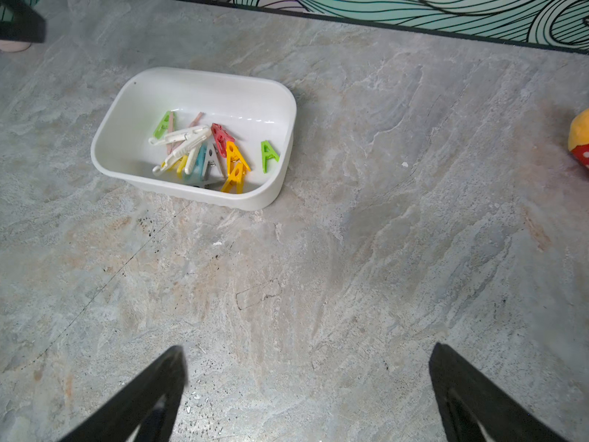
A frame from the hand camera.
(1) Give the sideways, vertical and forward/back distances from the fingertips to the green clothespin at (162, 125). Measure in cm. A rough figure will do. Digits only. Use signs: + is right and down and forward.
Solution: -22, -4, 34
(2) What advance is still needed to bring the fingertips level with the white storage box at (251, 105)? Measure in cm. A rough figure will do. Digits only.
Solution: 34
(3) If I want the fingers aimed exactly at the white storage box at (251, 105), how do I shift them without going forward? Measure in cm. A rough figure will do. Digits only. Count right and down as positive.
Solution: -8, -6
